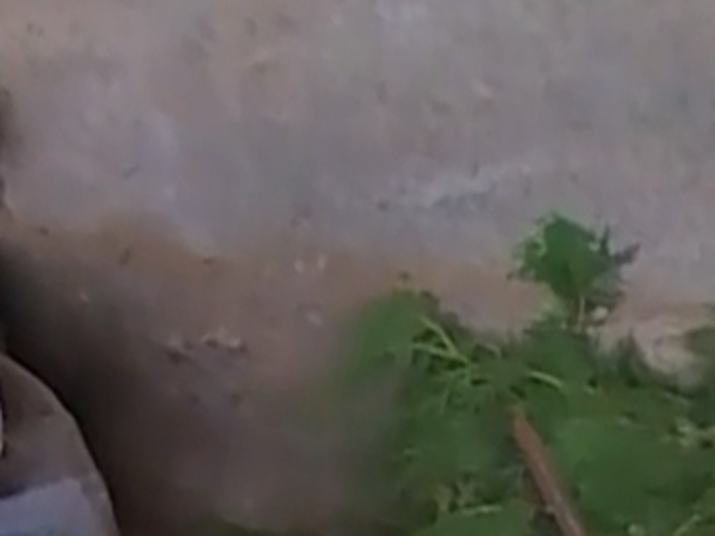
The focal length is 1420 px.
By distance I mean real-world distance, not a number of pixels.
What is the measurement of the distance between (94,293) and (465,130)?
15.41 inches

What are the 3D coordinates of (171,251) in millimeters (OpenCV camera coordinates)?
(-165, -14, 1263)

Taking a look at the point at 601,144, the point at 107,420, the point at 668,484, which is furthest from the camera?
the point at 107,420

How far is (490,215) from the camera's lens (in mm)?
1125

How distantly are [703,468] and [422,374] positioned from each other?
9.48 inches

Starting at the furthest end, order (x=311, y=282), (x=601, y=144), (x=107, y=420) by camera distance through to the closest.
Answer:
(x=107, y=420)
(x=311, y=282)
(x=601, y=144)

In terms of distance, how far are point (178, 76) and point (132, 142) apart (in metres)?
0.082

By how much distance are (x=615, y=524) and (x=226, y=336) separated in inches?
18.97

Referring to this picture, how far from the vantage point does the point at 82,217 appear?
128.4cm

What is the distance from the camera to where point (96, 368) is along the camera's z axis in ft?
4.312

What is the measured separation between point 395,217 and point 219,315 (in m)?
0.183

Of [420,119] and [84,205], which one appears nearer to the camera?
[420,119]

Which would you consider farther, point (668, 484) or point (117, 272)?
point (117, 272)

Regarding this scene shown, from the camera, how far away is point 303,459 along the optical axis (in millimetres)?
1185

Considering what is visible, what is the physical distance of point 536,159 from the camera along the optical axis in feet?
3.586

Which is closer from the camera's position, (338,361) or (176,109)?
(338,361)

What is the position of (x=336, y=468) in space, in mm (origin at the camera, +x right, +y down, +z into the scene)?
(-17, 165, 1162)

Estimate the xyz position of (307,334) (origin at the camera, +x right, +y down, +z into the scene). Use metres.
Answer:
(-0.042, 0.056, 1.176)

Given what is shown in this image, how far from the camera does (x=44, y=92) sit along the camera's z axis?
1.260 m

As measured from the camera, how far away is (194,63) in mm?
1196

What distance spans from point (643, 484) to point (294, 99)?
0.481m

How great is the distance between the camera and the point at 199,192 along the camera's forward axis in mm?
1251

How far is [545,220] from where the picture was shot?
3.636 feet
